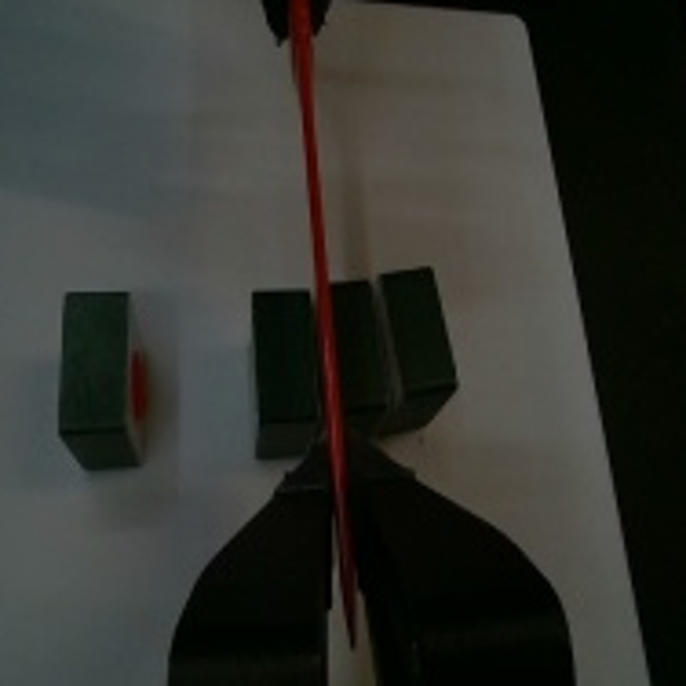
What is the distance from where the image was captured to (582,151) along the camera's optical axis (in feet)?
0.878

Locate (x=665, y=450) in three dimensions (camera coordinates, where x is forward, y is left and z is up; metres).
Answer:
(0.221, -0.126, -0.032)

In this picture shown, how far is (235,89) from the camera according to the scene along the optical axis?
0.820 ft

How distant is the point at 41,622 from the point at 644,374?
0.233m

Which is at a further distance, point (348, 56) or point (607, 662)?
point (348, 56)

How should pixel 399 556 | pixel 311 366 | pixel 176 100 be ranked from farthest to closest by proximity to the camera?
pixel 176 100, pixel 311 366, pixel 399 556

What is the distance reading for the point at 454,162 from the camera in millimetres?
254

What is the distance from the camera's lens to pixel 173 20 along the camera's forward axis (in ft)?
0.847

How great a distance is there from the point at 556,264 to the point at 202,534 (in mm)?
166

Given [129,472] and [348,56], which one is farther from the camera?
[348,56]

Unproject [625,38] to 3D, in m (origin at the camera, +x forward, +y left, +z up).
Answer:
(0.297, -0.145, 0.117)

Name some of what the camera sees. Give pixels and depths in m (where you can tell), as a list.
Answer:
- single block [107,377]: 0.168 m
- knife [319,239]

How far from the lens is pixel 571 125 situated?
0.272 m

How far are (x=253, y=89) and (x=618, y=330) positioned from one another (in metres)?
0.175

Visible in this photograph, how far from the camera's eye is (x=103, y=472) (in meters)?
0.189

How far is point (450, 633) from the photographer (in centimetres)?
7.2

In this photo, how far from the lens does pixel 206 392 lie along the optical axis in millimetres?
203

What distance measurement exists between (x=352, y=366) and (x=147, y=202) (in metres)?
0.109
